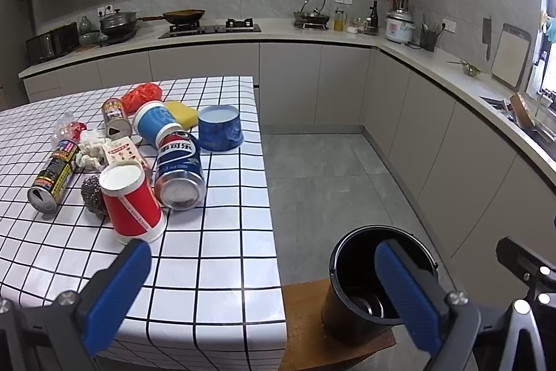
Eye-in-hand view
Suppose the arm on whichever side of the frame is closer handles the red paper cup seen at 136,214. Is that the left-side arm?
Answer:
Yes
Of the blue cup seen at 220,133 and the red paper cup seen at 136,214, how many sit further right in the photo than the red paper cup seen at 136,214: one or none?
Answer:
One
